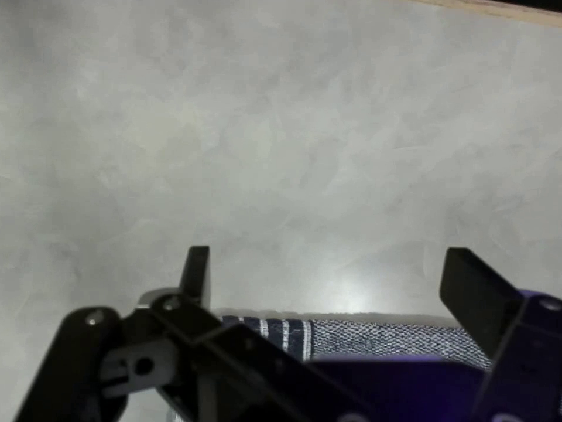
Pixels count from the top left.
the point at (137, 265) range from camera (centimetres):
35.5
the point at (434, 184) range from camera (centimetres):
37.1
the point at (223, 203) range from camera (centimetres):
35.3
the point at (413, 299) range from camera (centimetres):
39.2
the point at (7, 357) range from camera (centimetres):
35.9
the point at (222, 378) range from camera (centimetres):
8.9
